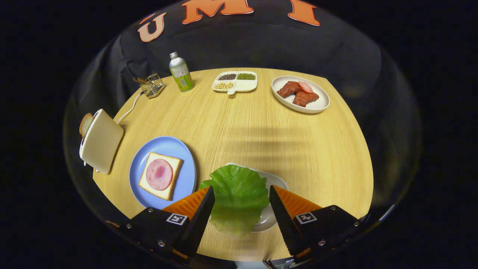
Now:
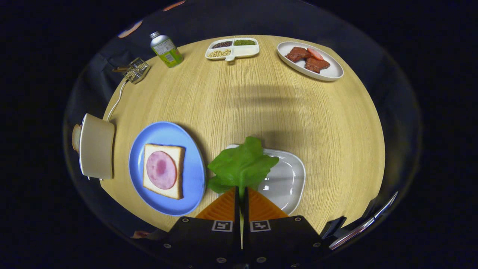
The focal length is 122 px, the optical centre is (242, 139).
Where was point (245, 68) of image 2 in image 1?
[242, 102]
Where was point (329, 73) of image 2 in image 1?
[315, 105]
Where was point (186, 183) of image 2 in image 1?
[178, 188]
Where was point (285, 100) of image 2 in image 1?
[270, 133]
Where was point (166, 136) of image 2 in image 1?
[170, 148]
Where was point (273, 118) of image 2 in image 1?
[257, 145]
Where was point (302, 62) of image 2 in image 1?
[292, 97]
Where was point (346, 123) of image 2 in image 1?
[326, 150]
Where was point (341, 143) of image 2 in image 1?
[319, 168]
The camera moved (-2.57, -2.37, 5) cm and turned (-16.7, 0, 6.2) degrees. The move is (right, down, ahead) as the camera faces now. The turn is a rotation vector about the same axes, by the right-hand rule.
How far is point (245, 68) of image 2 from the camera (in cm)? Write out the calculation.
Same point in image 1: (242, 102)
Lens distortion: too large to triangulate
Depth by eye ≈ 25.4 cm
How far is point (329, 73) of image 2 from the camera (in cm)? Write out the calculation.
Same point in image 1: (315, 105)
Lens distortion: too large to triangulate
Depth by eye ≈ 22.6 cm
